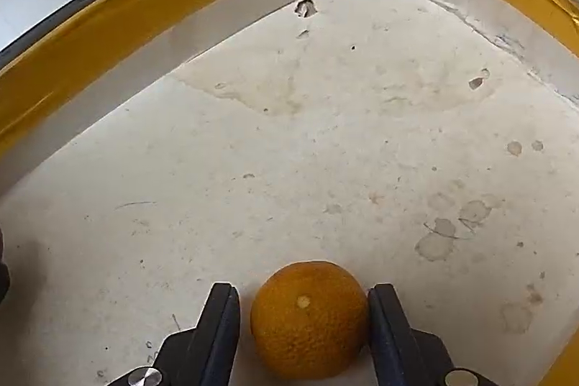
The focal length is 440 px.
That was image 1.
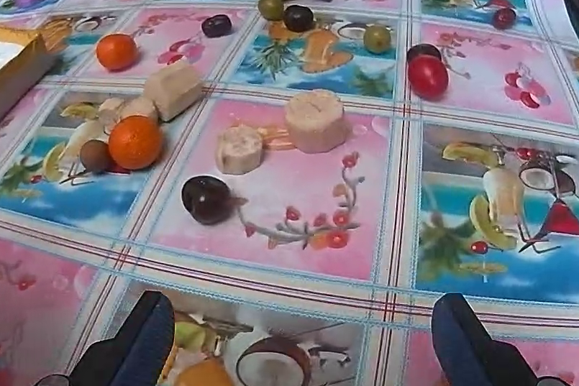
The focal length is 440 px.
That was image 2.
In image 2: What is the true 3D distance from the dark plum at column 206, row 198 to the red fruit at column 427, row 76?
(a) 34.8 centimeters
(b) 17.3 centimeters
b
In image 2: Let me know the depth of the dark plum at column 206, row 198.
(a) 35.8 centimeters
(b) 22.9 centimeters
b
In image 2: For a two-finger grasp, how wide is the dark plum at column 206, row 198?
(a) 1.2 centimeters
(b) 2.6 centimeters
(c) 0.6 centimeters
b
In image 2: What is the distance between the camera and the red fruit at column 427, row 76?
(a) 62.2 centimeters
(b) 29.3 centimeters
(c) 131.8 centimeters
b
